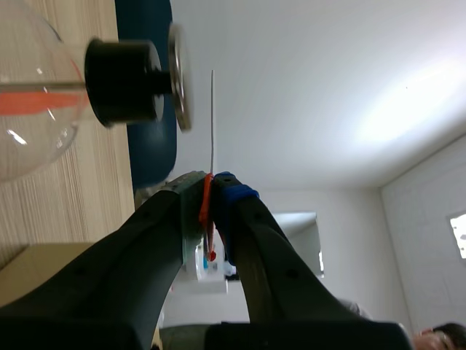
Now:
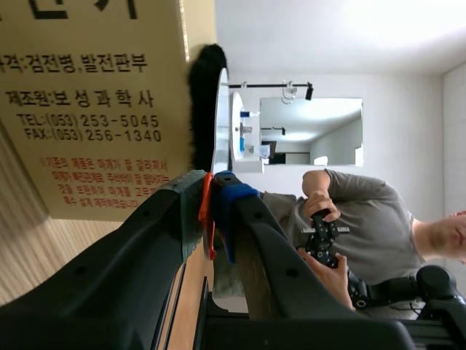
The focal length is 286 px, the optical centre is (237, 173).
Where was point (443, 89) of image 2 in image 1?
[383, 200]
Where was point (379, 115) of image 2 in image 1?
[333, 225]
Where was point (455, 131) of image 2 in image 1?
[401, 238]
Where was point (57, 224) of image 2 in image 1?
out of view
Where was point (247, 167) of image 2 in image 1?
[211, 287]
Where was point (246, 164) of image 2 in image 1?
[209, 284]
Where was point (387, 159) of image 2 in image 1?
[347, 267]
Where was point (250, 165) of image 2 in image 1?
[213, 285]
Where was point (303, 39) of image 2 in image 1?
[257, 166]
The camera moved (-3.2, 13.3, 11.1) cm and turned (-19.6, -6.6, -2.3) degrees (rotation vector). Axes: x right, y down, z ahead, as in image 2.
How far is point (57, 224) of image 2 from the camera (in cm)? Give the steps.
Match in image 1: out of view, so can't triangulate
Depth ≈ 19.0 cm
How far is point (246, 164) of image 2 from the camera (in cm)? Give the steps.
Match in image 1: (209, 284)
Lens distortion: small
Without the rotation = (209, 284) rotated by (19.6, 6.6, 2.3) degrees = (241, 180)
Disparity in y = 180 − 164 = 16 px
Pixels from centre = 180 − 173 = 7 px
Depth = (focal length × move down − pixels from centre × move ahead) / disparity = (286 × 13.3 − 7 × 11.1) / 16 = (3803.8 − 77.7) / 16 = 3726.1 / 16 = 232.9 cm
